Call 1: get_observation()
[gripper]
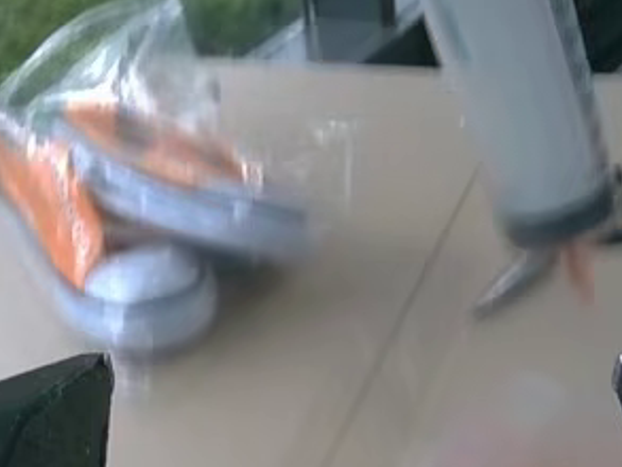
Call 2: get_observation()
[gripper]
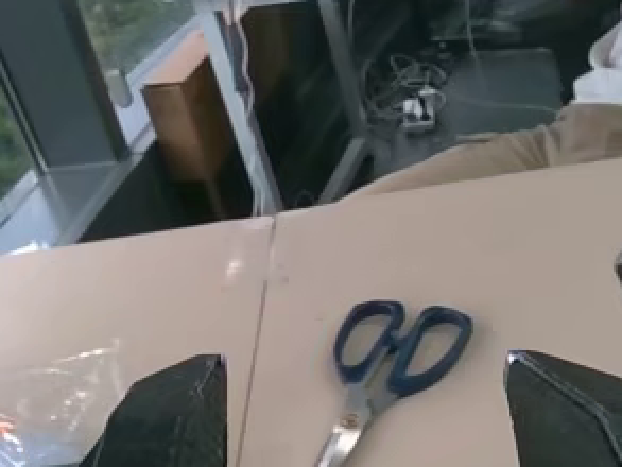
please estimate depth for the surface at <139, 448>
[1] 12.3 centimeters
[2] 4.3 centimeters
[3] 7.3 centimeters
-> [3] 7.3 centimeters
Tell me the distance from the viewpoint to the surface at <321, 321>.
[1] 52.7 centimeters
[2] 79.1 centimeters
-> [1] 52.7 centimeters
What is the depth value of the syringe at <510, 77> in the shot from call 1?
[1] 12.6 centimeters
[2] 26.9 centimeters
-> [2] 26.9 centimeters
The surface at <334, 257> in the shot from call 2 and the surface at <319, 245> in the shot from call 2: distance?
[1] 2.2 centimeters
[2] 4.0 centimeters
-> [1] 2.2 centimeters
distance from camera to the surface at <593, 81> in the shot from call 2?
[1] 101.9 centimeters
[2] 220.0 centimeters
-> [1] 101.9 centimeters
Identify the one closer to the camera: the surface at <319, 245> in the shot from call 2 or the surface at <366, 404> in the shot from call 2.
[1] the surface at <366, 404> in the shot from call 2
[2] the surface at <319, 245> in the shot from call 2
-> [1] the surface at <366, 404> in the shot from call 2
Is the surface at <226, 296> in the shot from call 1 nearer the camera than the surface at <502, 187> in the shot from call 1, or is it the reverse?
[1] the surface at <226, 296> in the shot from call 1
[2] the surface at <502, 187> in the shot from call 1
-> [2] the surface at <502, 187> in the shot from call 1
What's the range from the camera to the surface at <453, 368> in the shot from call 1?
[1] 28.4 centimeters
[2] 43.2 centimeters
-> [2] 43.2 centimeters
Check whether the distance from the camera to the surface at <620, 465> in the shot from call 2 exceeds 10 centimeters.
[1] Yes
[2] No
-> [2] No
